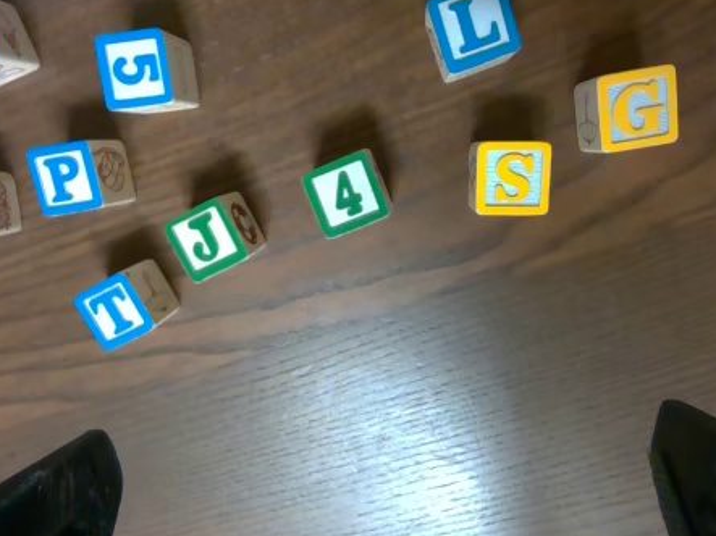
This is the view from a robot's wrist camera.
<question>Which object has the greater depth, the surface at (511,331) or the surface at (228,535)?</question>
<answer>The surface at (228,535)</answer>
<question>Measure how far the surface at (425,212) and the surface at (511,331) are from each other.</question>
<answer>7.4 centimetres</answer>
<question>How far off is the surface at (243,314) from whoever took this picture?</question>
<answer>27.1 centimetres</answer>
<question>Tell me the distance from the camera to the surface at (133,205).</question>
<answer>26.4 centimetres</answer>
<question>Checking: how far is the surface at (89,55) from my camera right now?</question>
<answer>24.9 centimetres</answer>
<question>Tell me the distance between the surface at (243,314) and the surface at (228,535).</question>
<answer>13.7 centimetres</answer>
